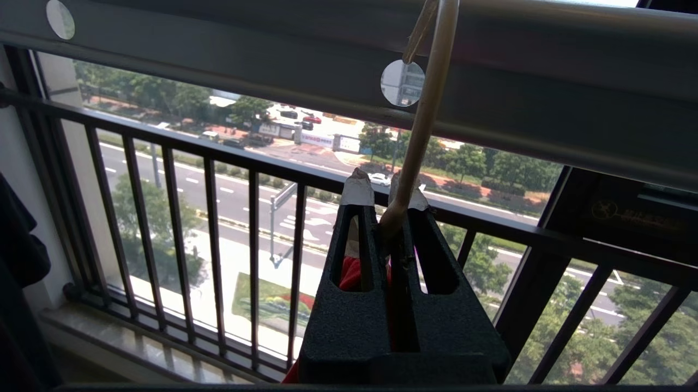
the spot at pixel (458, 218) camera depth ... 23.7 inches.
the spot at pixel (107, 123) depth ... 29.9 inches.
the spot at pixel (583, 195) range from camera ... 21.6 inches.
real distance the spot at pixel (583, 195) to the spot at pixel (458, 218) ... 7.5 inches.
